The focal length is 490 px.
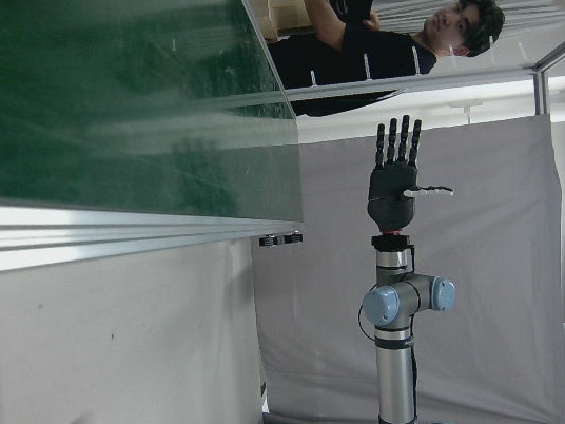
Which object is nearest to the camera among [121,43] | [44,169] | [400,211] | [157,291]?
[44,169]

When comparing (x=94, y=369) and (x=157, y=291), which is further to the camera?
(x=157, y=291)

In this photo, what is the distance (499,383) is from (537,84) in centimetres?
90.9

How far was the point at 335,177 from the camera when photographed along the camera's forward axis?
1.564 metres

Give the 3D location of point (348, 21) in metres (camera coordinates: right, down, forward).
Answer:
(0.239, -0.690, 1.789)

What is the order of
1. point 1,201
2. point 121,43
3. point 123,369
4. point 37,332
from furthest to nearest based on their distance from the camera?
point 123,369
point 37,332
point 121,43
point 1,201

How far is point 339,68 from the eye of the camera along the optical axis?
1.639m

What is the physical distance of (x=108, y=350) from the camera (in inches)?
23.45

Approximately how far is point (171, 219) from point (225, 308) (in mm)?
948

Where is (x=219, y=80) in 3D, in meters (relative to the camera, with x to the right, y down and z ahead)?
(-0.053, -0.110, 0.412)

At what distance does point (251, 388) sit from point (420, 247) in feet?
2.202

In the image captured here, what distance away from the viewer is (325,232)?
1562mm

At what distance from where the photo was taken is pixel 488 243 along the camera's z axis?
1.484 metres

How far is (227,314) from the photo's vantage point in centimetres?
120.3

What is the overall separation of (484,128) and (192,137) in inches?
54.27

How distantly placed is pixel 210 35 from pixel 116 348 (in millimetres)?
421

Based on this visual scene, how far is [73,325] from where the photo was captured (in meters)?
0.524

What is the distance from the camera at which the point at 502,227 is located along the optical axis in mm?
1481

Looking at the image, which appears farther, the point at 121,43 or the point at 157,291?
the point at 157,291

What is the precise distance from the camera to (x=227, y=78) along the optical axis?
1.452 ft

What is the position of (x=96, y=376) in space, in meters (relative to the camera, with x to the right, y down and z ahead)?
(-0.219, 0.193, 0.562)

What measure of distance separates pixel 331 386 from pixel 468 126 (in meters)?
0.928
